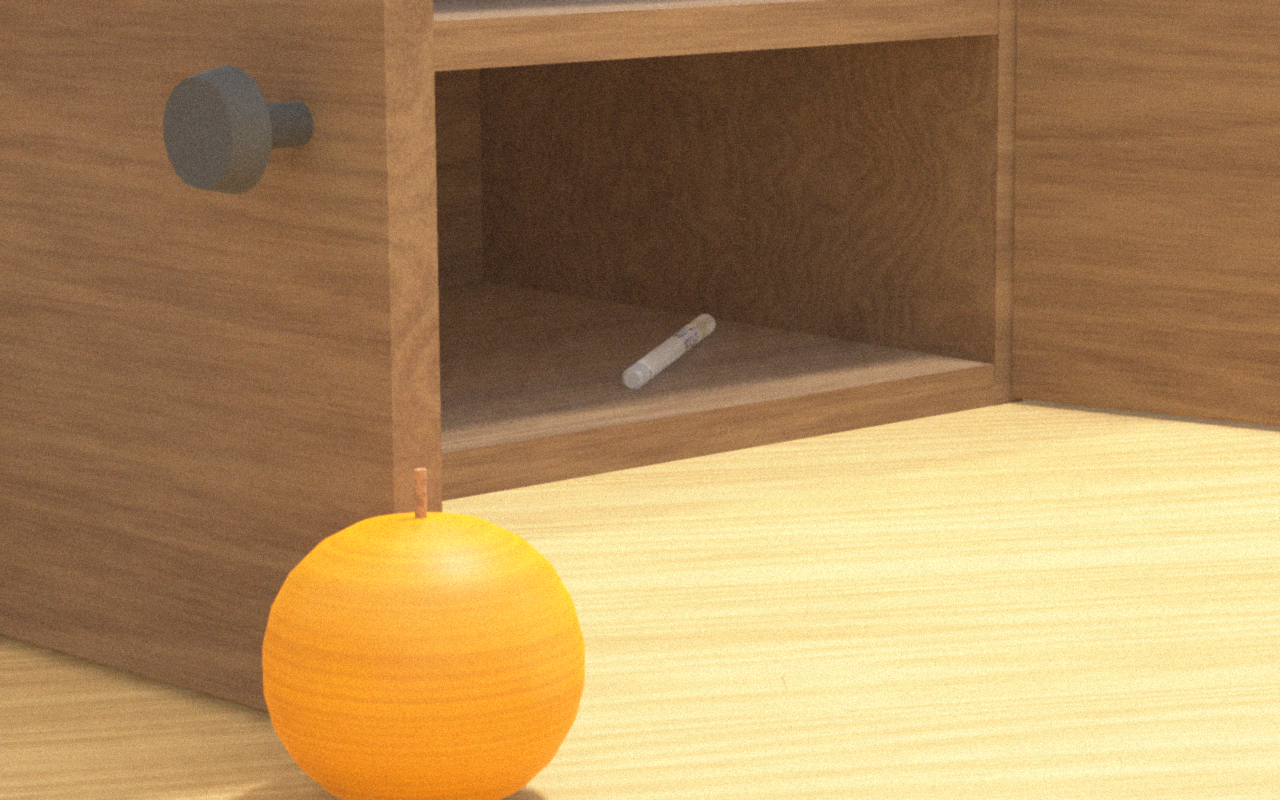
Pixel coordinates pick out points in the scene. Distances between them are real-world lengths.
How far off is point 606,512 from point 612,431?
0.209 feet

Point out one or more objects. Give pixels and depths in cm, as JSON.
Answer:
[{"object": "pen", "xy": [667, 352], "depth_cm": 112.8}]

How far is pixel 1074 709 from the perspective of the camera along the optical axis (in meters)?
0.74

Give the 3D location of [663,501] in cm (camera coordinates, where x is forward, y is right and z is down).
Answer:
(97.9, 0.7, 3.1)

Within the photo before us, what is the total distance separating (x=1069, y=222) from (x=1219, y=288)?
0.198ft

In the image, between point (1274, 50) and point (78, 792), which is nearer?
point (78, 792)

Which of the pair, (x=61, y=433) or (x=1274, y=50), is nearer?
(x=61, y=433)

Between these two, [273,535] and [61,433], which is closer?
[273,535]

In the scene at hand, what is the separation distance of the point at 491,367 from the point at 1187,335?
0.799 ft

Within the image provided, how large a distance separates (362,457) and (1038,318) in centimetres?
47.5

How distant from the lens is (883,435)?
42.67 inches

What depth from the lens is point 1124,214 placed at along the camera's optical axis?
1.10 m

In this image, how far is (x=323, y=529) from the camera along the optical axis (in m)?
0.71

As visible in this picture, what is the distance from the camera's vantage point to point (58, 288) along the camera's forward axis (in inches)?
30.46

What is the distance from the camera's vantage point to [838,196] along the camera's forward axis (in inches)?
46.69

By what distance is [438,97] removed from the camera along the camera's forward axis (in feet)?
4.36

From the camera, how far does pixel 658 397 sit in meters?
1.07

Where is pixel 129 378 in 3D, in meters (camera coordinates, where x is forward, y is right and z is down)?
(0.758, -0.121, -0.005)
